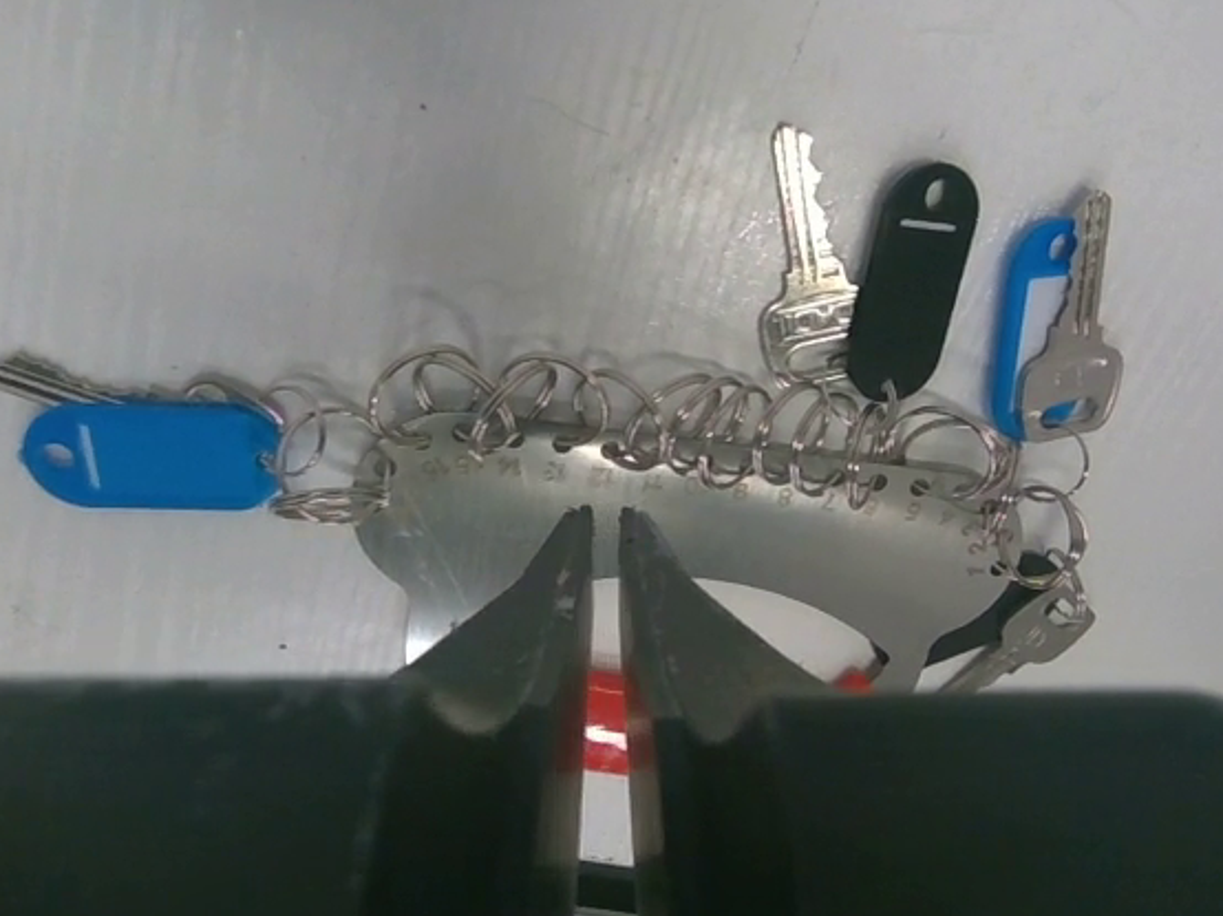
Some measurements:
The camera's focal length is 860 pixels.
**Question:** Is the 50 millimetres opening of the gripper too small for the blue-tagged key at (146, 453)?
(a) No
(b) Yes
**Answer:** a

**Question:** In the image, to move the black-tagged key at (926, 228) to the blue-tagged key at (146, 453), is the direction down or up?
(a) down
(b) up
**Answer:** a

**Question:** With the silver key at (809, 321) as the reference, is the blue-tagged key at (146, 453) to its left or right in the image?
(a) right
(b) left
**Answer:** b

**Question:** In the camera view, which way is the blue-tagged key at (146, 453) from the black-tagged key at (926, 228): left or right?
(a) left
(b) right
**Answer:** a

